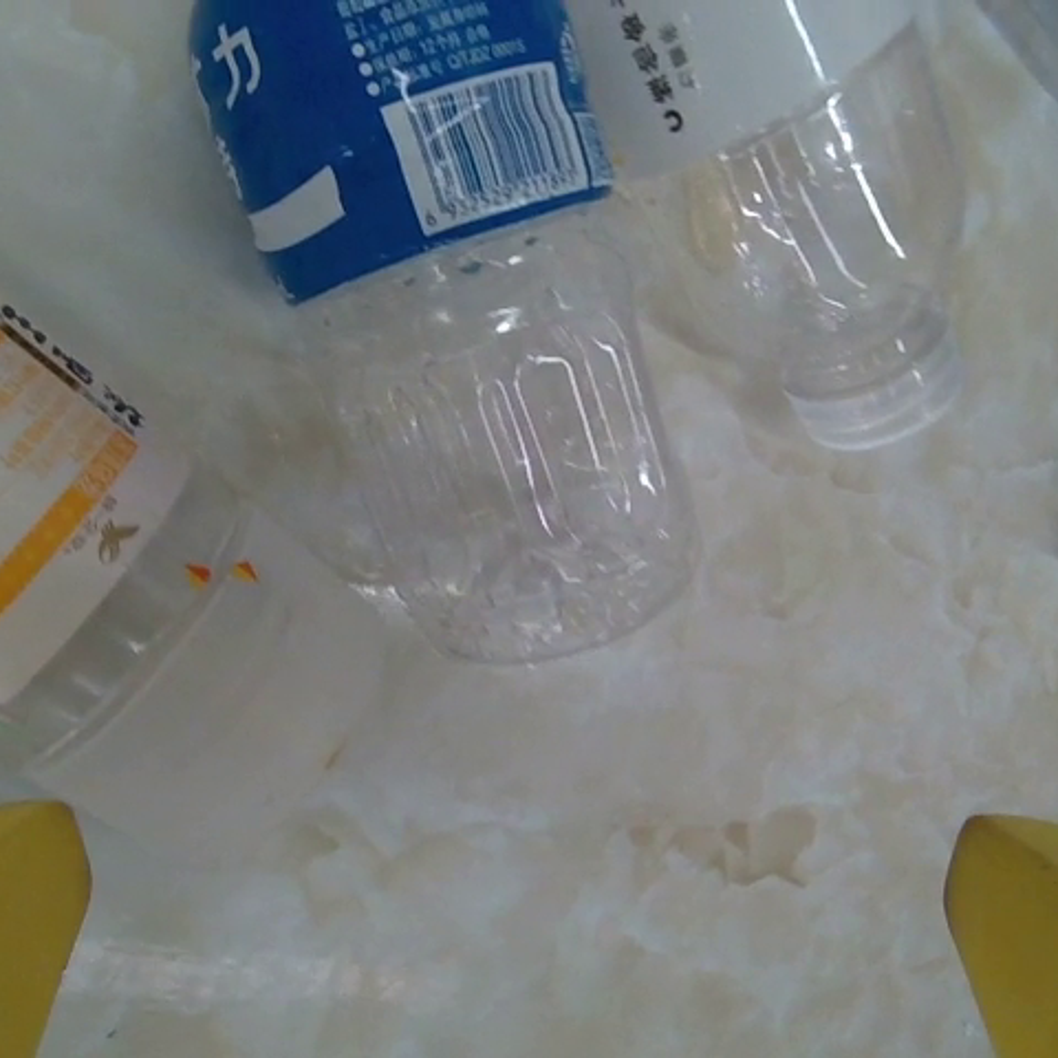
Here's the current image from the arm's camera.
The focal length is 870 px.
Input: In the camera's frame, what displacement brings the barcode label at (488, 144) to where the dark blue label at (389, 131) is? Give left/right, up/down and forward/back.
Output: Left: 14mm / up: 1mm / back: 3mm.
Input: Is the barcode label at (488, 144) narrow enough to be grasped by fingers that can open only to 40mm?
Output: Yes.
